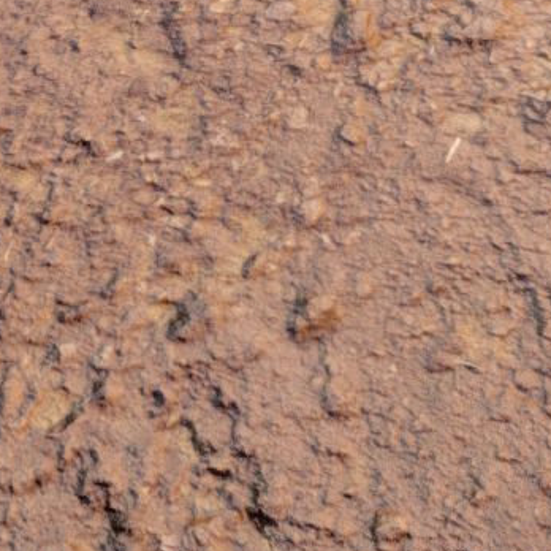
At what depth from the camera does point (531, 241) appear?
2.86 metres

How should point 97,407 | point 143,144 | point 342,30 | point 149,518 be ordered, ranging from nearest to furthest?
1. point 149,518
2. point 97,407
3. point 143,144
4. point 342,30

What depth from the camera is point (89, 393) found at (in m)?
2.72

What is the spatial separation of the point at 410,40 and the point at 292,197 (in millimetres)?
1385

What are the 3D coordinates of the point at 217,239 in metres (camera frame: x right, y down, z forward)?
(-0.36, -0.21, 3.02)

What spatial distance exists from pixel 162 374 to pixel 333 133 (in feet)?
5.93

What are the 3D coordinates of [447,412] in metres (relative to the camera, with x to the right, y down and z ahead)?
(0.83, 0.68, 2.58)

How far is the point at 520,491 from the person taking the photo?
2.45 metres

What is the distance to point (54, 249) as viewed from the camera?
309cm

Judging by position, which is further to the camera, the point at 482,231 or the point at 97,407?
the point at 482,231

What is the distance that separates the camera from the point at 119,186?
3252mm

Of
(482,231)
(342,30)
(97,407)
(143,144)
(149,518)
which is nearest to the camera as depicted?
(149,518)

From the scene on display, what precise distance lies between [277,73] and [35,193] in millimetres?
1838

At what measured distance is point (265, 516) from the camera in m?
2.48

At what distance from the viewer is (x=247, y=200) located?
3.12m

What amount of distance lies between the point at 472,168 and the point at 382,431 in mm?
1575

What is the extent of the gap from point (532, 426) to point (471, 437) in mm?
284

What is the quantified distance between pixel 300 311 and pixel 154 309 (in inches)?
32.9

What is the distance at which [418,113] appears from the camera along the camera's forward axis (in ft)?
10.7

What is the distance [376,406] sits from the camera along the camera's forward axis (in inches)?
103

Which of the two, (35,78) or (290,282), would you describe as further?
(35,78)

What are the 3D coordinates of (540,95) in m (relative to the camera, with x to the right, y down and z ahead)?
(1.53, -1.05, 3.23)

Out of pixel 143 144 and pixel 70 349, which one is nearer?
pixel 70 349
